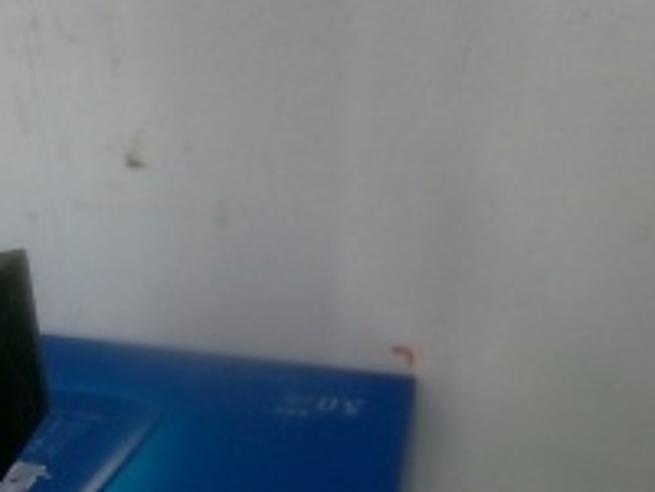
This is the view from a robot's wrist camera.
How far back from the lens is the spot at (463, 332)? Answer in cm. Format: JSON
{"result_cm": 28.8}
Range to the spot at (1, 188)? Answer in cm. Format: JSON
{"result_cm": 30.6}
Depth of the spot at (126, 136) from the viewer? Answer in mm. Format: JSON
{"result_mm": 286}
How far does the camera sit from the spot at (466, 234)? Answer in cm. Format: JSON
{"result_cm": 27.3}
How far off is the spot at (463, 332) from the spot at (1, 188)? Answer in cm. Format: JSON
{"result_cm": 20.6}
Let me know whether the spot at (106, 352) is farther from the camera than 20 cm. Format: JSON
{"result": true}
